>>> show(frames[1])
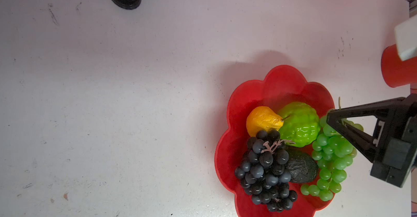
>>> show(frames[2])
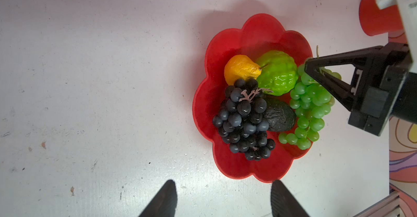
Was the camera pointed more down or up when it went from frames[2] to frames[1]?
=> up
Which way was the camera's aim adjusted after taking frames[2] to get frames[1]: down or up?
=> up
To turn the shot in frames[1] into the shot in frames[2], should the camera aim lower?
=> yes
